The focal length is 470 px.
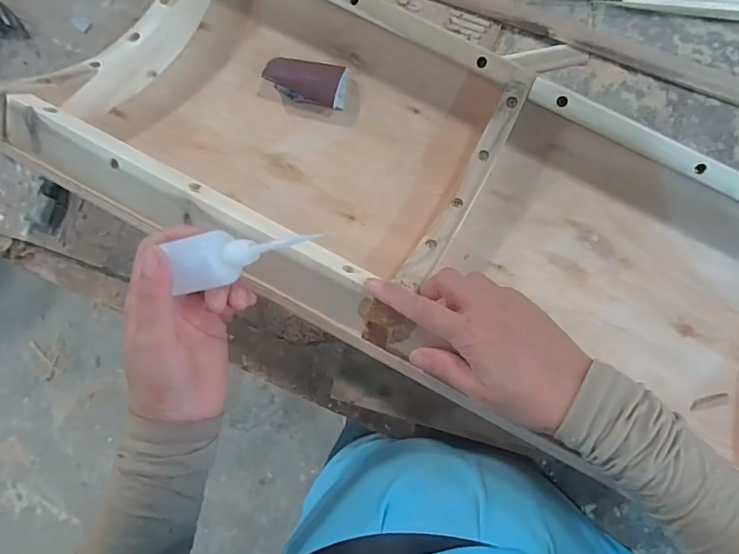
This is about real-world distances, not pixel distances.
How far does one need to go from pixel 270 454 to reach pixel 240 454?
0.080 meters

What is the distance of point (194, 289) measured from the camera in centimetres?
30.0

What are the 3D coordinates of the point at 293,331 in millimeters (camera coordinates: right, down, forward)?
(-72, 54, 485)

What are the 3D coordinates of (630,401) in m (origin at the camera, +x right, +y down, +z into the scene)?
(0.154, 0.073, 0.258)

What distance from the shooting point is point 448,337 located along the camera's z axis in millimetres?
303

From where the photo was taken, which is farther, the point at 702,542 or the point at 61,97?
the point at 61,97

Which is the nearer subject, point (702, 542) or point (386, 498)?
point (702, 542)

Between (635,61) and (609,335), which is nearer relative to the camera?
(609,335)

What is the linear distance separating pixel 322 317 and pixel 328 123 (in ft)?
0.741

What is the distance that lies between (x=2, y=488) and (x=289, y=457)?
81.8 cm

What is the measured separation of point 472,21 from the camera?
47.7 cm

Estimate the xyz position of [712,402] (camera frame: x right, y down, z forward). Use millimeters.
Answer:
(300, 110, 376)

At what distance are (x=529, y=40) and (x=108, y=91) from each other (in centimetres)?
41.5

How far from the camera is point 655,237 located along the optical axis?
42.7 cm

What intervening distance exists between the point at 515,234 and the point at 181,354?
0.303m

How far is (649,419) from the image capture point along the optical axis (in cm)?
25.3

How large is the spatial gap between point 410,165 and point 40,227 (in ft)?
1.298

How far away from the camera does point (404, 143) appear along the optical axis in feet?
1.534

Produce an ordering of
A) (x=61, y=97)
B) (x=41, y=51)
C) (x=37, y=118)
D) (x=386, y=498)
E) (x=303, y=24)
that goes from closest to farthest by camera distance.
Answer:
1. (x=386, y=498)
2. (x=37, y=118)
3. (x=61, y=97)
4. (x=303, y=24)
5. (x=41, y=51)

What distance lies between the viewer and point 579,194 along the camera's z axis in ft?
1.432

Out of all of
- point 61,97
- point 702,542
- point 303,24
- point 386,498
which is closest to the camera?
point 702,542

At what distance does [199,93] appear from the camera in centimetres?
49.9

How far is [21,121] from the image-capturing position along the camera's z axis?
0.392 meters
